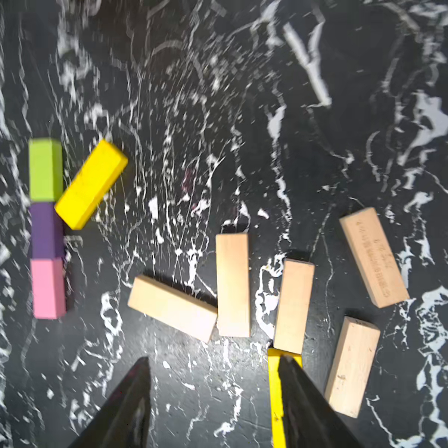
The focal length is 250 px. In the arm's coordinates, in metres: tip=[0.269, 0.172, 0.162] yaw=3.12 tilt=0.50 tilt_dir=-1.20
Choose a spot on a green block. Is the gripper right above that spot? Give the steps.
Green block: pixel (44, 148)
Spot straight below the gripper: (249, 286)
Gap right in the picture ≈ -0.220 m
Gap up in the picture ≈ 0.128 m
Picture right, in the arm's axes = (cos(yaw), sin(yaw)) = (cos(3.12), sin(3.12)) = (-1.000, 0.022)
Picture up, in the arm's axes = (-sin(yaw), cos(yaw)) = (-0.022, -1.000)
Move = gap right · picture right + gap up · picture up = -0.220 · (-1.000, 0.022) + 0.128 · (-0.022, -1.000) = (0.217, -0.133) m
New position = tip + move = (0.269, 0.172) + (0.217, -0.133) = (0.486, 0.039) m
Distance to move = √(0.217² + (-0.133)²) = 0.255 m
Lined up (within 0.02 m)? 0.255 ≥ 0.02, so no
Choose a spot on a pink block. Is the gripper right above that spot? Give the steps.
Pink block: pixel (46, 269)
Spot straight below the gripper: (249, 286)
Gap right in the picture ≈ -0.219 m
Gap up in the picture ≈ 0.006 m
Picture right, in the arm's axes = (cos(yaw), sin(yaw)) = (cos(3.12), sin(3.12)) = (-1.000, 0.022)
Picture up, in the arm's axes = (-sin(yaw), cos(yaw)) = (-0.022, -1.000)
Move = gap right · picture right + gap up · picture up = -0.219 · (-1.000, 0.022) + 0.006 · (-0.022, -1.000) = (0.219, -0.011) m
New position = tip + move = (0.269, 0.172) + (0.219, -0.011) = (0.488, 0.161) m
Distance to move = √(0.219² + (-0.011)²) = 0.219 m
Lined up (within 0.02 m)? 0.219 ≥ 0.02, so no
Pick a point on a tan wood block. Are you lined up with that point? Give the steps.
Tan wood block: pixel (363, 229)
Spot straight below the gripper: (249, 286)
Gap right in the picture ≈ 0.094 m
Gap up in the picture ≈ 0.050 m
Picture right, in the arm's axes = (cos(yaw), sin(yaw)) = (cos(3.12), sin(3.12)) = (-1.000, 0.022)
Picture up, in the arm's axes = (-sin(yaw), cos(yaw)) = (-0.022, -1.000)
Move = gap right · picture right + gap up · picture up = 0.094 · (-1.000, 0.022) + 0.050 · (-0.022, -1.000) = (-0.095, -0.048) m
New position = tip + move = (0.269, 0.172) + (-0.095, -0.048) = (0.174, 0.124) m
Distance to move = √((-0.095)² + (-0.048)²) = 0.106 m
Lined up (within 0.02 m)? 0.106 ≥ 0.02, so no
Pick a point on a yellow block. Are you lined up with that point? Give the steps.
Yellow block: pixel (106, 162)
Spot straight below the gripper: (249, 286)
Gap right in the picture ≈ -0.145 m
Gap up in the picture ≈ 0.111 m
Picture right, in the arm's axes = (cos(yaw), sin(yaw)) = (cos(3.12), sin(3.12)) = (-1.000, 0.022)
Picture up, in the arm's axes = (-sin(yaw), cos(yaw)) = (-0.022, -1.000)
Move = gap right · picture right + gap up · picture up = -0.145 · (-1.000, 0.022) + 0.111 · (-0.022, -1.000) = (0.143, -0.114) m
New position = tip + move = (0.269, 0.172) + (0.143, -0.114) = (0.412, 0.058) m
Distance to move = √(0.143² + (-0.114)²) = 0.183 m
Lined up (within 0.02 m)? 0.183 ≥ 0.02, so no
